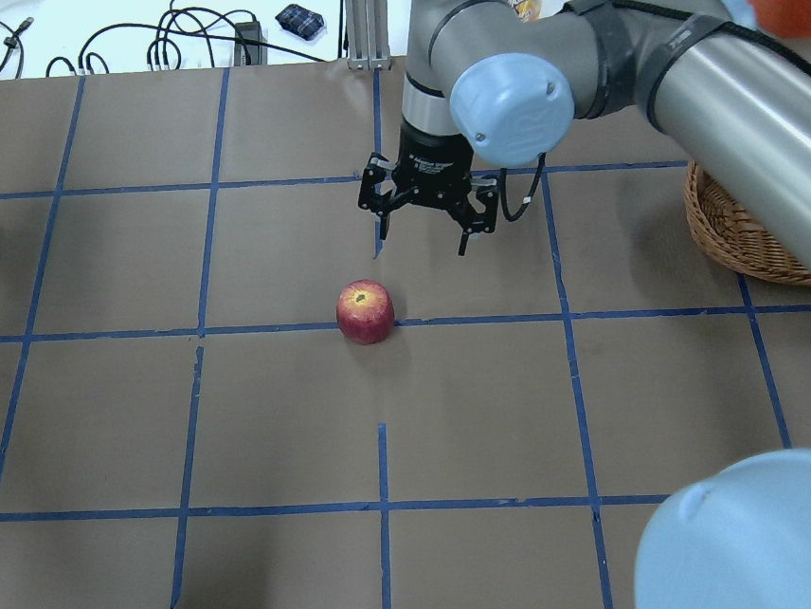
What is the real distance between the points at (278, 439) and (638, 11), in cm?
59.2
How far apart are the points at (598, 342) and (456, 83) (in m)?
0.49
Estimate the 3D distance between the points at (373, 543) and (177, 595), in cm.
23.1
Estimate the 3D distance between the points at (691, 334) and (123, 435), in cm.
73.8
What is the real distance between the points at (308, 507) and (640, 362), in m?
0.45
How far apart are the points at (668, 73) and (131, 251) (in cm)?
74.8
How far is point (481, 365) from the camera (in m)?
0.85
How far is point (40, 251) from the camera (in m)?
0.96
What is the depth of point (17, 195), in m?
1.00
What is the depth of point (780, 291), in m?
0.86
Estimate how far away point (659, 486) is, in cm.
77.6
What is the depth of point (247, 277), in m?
0.93
